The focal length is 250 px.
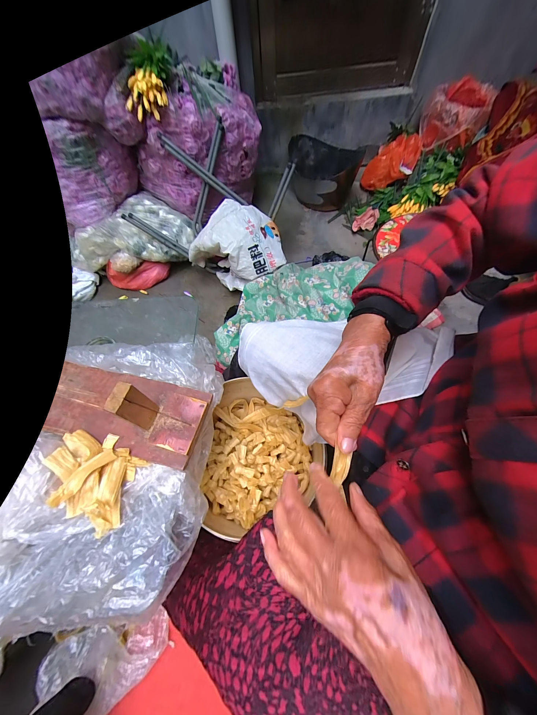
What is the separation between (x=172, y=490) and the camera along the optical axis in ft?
1.144

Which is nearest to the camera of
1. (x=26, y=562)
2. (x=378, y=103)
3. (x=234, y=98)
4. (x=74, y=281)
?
(x=26, y=562)

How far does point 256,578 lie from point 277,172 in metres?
1.700

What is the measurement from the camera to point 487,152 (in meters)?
1.006

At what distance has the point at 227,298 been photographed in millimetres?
1086

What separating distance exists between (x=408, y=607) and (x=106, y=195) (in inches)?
55.67

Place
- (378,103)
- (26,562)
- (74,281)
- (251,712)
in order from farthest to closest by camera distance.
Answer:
(378,103), (74,281), (26,562), (251,712)

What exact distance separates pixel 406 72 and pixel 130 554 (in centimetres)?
213.2

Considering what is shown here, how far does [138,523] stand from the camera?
0.340m

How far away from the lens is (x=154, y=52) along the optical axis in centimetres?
82.6

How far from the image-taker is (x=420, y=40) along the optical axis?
1215 millimetres

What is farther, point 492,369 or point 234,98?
point 234,98

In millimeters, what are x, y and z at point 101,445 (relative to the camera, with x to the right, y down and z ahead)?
(-246, 130, 371)

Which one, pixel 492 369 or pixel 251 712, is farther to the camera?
pixel 251 712

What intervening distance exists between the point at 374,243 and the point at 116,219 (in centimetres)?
101.1

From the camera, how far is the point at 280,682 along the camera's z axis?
10.71 inches

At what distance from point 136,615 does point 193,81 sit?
1.450 meters

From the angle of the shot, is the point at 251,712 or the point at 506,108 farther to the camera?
the point at 506,108

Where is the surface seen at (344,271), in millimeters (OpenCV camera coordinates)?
(229, -260, 762)

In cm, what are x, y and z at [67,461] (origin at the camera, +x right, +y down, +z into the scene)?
(-27.5, 14.2, 34.5)

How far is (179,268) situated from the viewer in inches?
45.21

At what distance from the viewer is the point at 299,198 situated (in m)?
1.294

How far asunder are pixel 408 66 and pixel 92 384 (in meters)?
1.986
